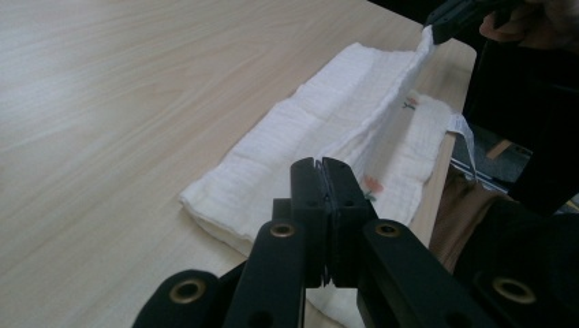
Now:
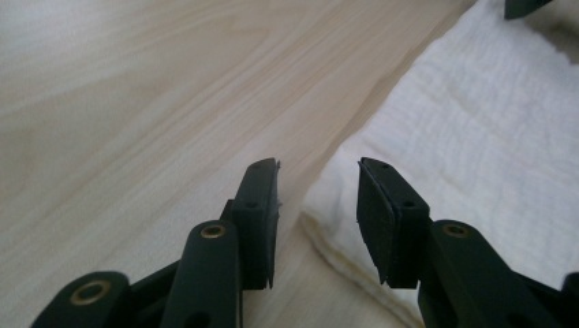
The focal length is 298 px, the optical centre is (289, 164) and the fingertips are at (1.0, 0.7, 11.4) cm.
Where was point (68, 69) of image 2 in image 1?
[31, 128]
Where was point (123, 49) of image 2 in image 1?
[72, 112]
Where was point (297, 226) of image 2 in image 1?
[181, 212]
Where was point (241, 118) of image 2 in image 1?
[154, 149]
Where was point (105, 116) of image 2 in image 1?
[54, 156]
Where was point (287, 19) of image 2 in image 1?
[197, 82]
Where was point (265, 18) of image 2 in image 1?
[180, 82]
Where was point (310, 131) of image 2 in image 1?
[205, 153]
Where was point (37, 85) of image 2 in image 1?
[7, 140]
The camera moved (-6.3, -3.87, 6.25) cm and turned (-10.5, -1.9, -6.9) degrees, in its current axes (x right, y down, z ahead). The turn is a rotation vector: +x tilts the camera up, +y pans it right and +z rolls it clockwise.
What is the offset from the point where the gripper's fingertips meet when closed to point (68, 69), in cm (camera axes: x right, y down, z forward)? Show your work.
Same point in image 1: (31, 128)
Lens distortion: small
Without the rotation = (31, 128) rotated by (10.5, 1.9, 6.9) degrees = (45, 41)
Disparity in y = 41 - 69 = -28 px
Pixels from centre = 41 - 164 = -123 px
Depth = (focal length * move down - pixels from centre * move ahead) / disparity = (298 * (-3.87) - (-123) * 6.25) / (-28) = (-1153.26 - (-768.75)) / (-28) = -384.51 / (-28) = 13.7 cm
Right of the camera = (x - centre x) * depth / focal length = (68 - 289) * 13.7 / 298 = -10.2 cm
Down from the camera = (y - centre y) * depth / focal length = (69 - 164) * 13.7 / 298 = -4.4 cm
From the fingertips = (right, down, depth) - fingertips = (-10.2, -4.4, 13.7) - (1.0, 0.7, 11.4) = (-11.2, -5.1, 2.3) cm
Between the fingers? no
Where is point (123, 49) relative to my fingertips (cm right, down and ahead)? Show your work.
Same point in image 1: (72, 112)
Lens distortion: small, but the parallax is too slight for a reliable depth
Depth ~ 15.2 cm
Right of the camera = (x - centre x) * depth / focal length = (123 - 289) * 15.2 / 298 = -8.5 cm
Down from the camera = (y - centre y) * depth / focal length = (49 - 164) * 15.2 / 298 = -5.9 cm
From the fingertips = (right, down, depth) - fingertips = (-8.5, -5.9, 15.2) - (1.0, 0.7, 11.4) = (-9.5, -6.6, 3.8) cm
Between the fingers? no
